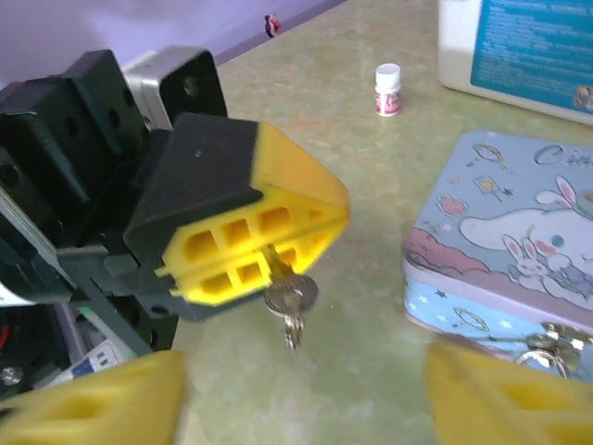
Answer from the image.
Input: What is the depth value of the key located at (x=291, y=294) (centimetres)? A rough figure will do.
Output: 10 centimetres
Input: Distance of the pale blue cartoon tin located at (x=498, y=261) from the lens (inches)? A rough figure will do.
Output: 7 inches
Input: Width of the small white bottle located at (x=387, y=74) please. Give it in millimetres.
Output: 26 millimetres
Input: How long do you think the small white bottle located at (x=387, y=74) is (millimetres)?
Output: 56 millimetres
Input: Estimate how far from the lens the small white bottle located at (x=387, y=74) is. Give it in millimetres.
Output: 379 millimetres
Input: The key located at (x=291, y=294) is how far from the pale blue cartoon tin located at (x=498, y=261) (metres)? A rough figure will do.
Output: 0.14 metres
